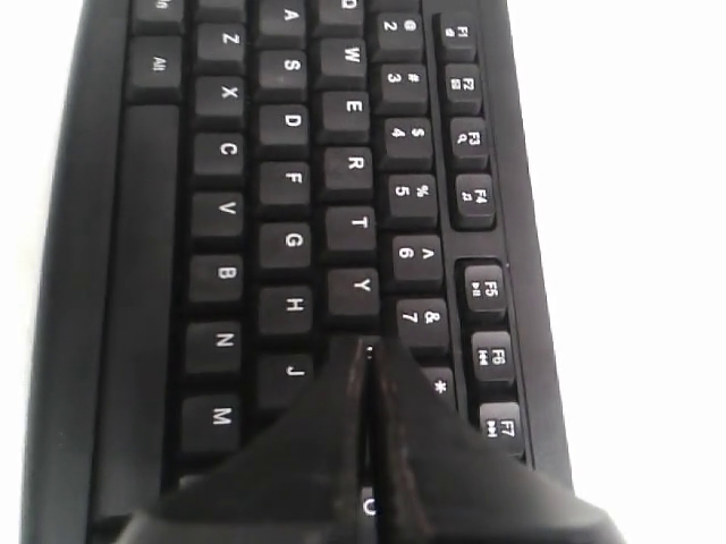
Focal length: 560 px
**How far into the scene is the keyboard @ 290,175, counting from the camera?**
6.5 inches

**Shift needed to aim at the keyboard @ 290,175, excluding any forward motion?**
0.9 inches to the left / 1.4 inches up

